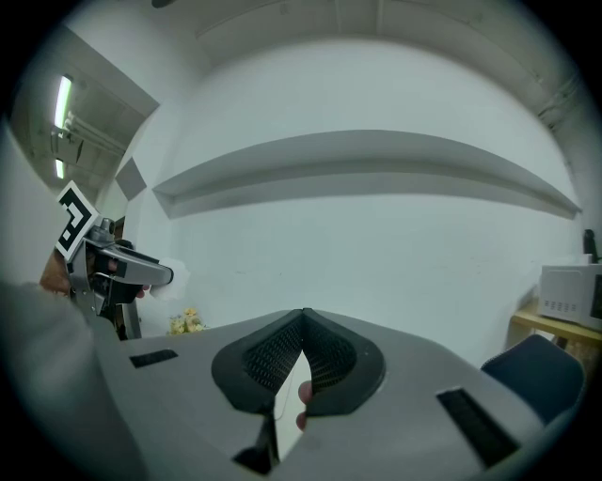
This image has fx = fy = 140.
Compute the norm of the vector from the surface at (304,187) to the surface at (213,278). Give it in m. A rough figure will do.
A straight line from the surface at (304,187) to the surface at (213,278) would be 0.56 m long.
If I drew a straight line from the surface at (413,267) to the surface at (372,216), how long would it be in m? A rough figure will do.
The surface at (372,216) lies at a distance from the surface at (413,267) of about 0.23 m.
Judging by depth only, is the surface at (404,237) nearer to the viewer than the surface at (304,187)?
yep
